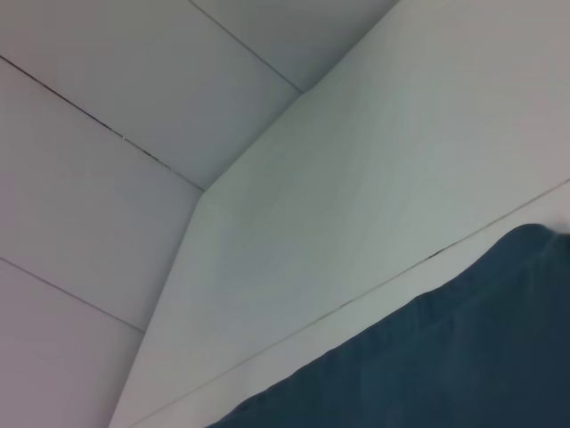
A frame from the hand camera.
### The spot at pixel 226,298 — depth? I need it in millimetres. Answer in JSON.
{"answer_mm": 788}

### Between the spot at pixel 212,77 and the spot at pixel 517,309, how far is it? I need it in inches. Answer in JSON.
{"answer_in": 33.4}

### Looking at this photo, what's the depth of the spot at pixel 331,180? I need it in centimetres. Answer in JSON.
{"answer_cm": 71.2}

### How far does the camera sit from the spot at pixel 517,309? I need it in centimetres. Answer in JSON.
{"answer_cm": 34.4}

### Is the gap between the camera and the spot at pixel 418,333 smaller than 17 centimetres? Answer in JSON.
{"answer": false}

